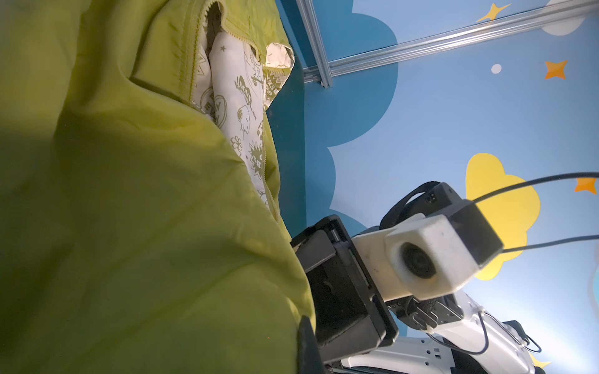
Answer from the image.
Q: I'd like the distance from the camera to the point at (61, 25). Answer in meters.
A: 0.096 m
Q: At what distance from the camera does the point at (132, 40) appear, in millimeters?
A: 143 mm
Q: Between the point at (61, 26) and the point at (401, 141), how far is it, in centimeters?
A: 75.5 cm
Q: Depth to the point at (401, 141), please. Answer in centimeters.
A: 68.6 cm
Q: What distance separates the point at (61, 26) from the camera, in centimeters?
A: 9.5 cm
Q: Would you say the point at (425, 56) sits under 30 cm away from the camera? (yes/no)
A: no
